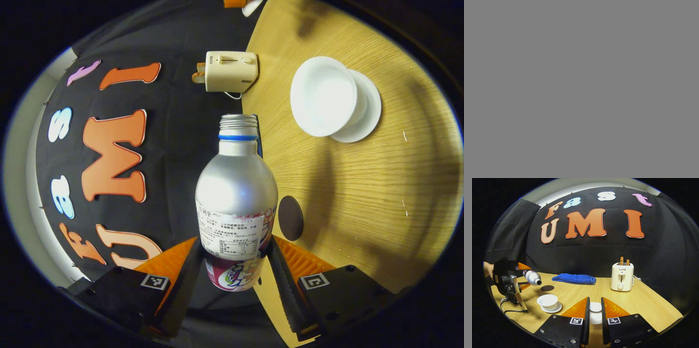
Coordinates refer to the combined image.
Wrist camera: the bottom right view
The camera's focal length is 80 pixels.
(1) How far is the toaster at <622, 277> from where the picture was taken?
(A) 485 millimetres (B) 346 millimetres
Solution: (B) 346 millimetres
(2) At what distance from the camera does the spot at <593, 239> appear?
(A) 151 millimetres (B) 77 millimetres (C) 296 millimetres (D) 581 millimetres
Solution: (D) 581 millimetres
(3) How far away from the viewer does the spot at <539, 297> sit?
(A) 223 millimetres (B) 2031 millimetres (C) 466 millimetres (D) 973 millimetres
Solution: (A) 223 millimetres
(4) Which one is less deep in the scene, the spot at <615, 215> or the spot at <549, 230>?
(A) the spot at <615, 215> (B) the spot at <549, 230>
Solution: (A) the spot at <615, 215>
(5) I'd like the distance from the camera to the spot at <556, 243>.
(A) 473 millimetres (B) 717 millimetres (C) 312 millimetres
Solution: (B) 717 millimetres
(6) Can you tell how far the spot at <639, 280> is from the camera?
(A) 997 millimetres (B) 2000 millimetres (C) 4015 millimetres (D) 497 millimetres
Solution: (D) 497 millimetres
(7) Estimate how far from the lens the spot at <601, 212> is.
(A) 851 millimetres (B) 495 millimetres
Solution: (B) 495 millimetres
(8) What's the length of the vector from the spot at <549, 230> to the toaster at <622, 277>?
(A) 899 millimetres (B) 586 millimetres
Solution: (A) 899 millimetres
